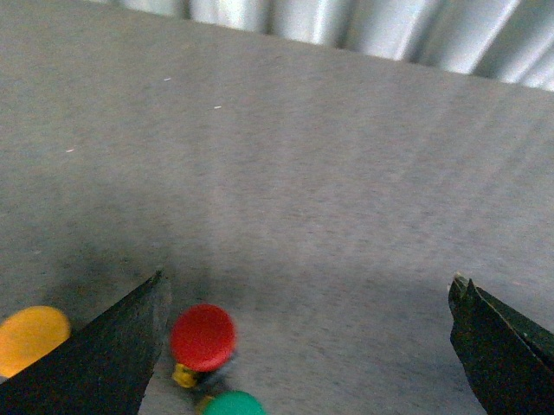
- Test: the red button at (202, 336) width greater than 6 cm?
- No
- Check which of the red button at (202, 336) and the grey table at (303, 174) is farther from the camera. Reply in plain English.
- In this photo, of the red button at (202, 336) and the grey table at (303, 174), the more distant one is the grey table.
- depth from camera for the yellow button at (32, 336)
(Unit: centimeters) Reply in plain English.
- From the lens, the yellow button at (32, 336) is about 18.6 cm away.
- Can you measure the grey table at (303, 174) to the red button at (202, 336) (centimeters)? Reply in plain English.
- The distance from the grey table at (303, 174) to the red button at (202, 336) is 23.1 cm.
